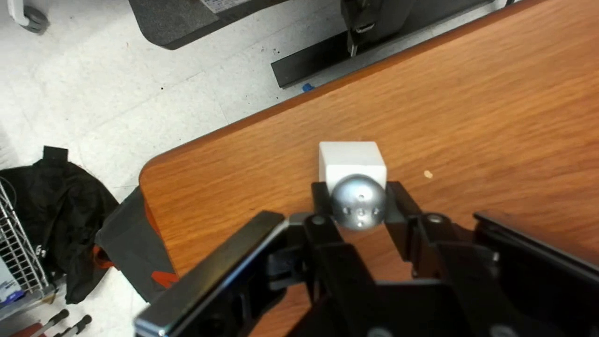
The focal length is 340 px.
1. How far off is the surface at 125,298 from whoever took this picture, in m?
Depth: 1.106 meters.
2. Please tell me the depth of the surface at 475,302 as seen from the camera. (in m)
The camera is 0.078 meters from the surface at 475,302.
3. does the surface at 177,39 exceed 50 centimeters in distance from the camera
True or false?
false
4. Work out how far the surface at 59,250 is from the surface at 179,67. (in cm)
Just about 69.3 centimeters.
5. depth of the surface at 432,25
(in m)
Somewhere near 0.829 meters.
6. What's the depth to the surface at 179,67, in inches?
Roughly 40.7 inches.
